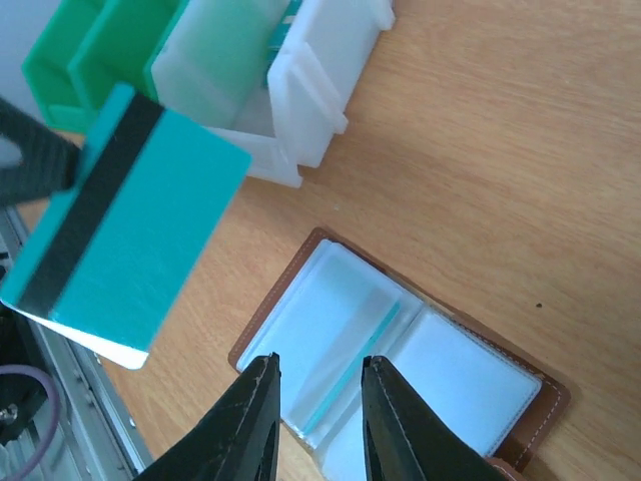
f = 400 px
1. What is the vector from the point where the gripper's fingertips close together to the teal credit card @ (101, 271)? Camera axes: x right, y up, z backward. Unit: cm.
(-7.3, 2.3, -3.6)
